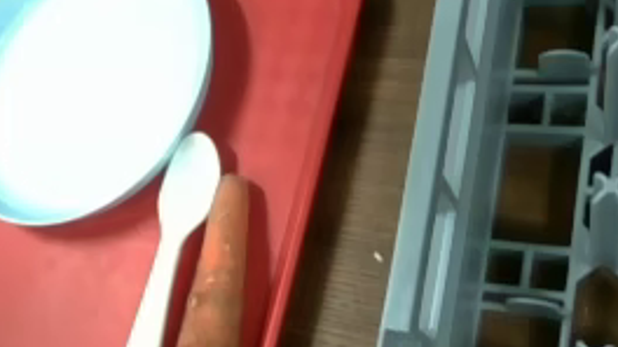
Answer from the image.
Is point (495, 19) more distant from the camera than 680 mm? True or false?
False.
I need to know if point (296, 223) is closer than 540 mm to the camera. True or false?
True.
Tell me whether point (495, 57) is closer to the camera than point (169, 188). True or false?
True.
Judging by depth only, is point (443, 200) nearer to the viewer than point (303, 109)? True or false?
True.
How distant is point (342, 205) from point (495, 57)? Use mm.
100 mm.
